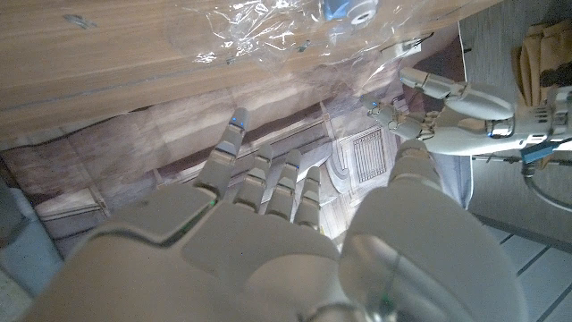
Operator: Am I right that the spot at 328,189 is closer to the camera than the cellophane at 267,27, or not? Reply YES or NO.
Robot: NO
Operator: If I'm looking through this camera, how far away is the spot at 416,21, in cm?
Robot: around 54.4 cm
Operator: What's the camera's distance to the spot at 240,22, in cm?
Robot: around 26.5 cm
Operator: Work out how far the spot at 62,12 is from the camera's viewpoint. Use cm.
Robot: around 16.4 cm
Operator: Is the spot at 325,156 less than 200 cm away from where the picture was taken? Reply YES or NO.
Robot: YES
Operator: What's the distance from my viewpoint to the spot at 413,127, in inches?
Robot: around 11.2 in
